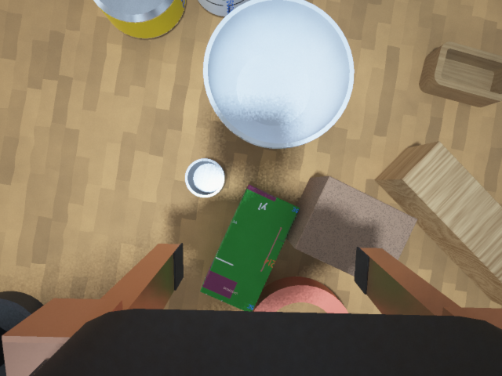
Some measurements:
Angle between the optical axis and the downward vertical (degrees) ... 3°
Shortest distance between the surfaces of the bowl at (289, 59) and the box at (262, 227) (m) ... 0.036 meters
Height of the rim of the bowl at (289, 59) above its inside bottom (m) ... 0.040 meters
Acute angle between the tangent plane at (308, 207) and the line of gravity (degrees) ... 0°
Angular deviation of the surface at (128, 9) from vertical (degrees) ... 90°
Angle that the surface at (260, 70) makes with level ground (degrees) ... 0°
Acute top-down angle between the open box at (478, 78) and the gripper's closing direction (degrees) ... 13°
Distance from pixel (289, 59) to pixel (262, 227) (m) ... 0.175 meters
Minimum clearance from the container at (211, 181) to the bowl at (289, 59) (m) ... 0.031 meters
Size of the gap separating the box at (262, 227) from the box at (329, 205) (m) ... 0.004 meters
